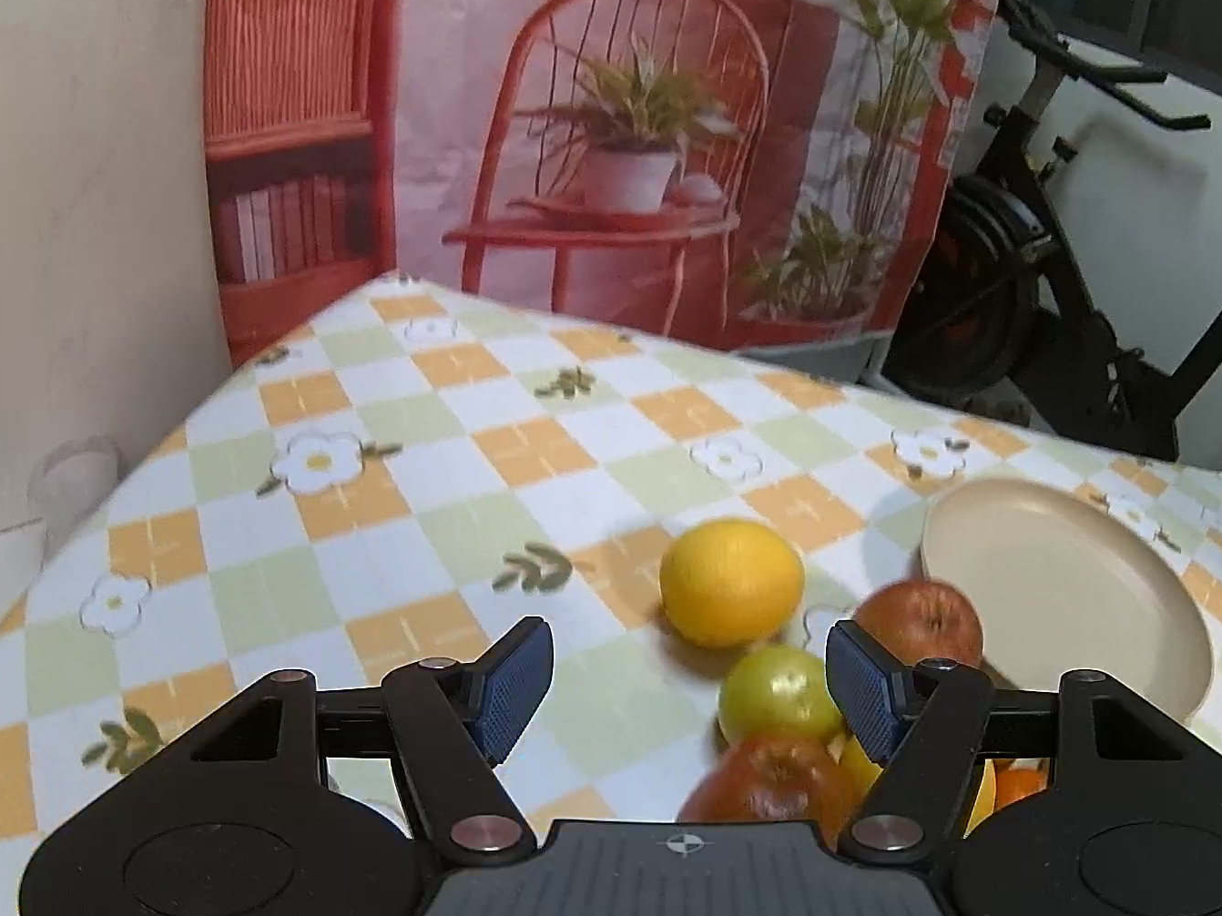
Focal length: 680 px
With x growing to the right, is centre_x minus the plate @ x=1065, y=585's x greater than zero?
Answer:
no
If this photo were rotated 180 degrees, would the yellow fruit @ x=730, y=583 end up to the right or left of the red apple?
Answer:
right
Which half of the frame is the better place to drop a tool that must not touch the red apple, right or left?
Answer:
left
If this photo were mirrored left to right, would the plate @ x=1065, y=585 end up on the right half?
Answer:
no
